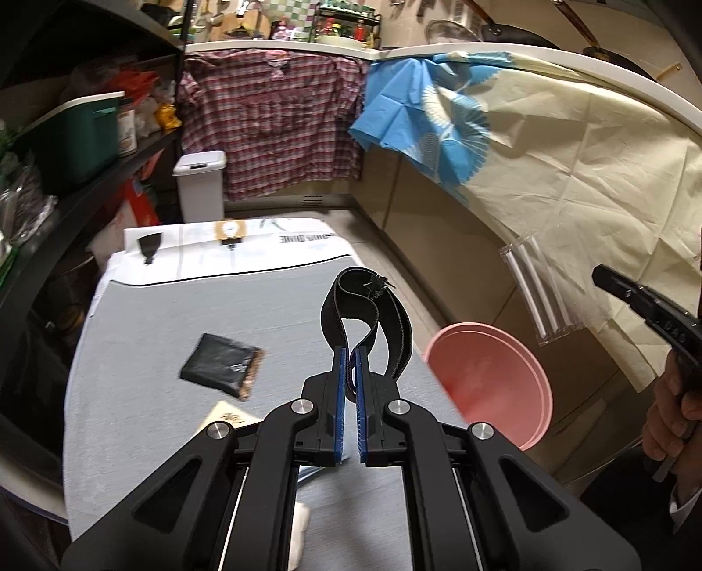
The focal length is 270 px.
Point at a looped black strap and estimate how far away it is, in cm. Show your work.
Pixel: (359, 294)
Endpoints: (328, 343), (406, 315)
Size in pixels = sqrt((406 - 328)**2 + (343 - 315)**2) = 83 px
Actual size ~ 4.1 cm
Distance from the camera = focal length * actual size / size in pixels = 270 * 4.1 / 83 = 13.3 cm
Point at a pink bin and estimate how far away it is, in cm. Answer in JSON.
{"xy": [496, 381], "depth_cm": 46.7}
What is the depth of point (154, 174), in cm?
79.5
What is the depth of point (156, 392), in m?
0.22
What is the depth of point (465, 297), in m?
0.68
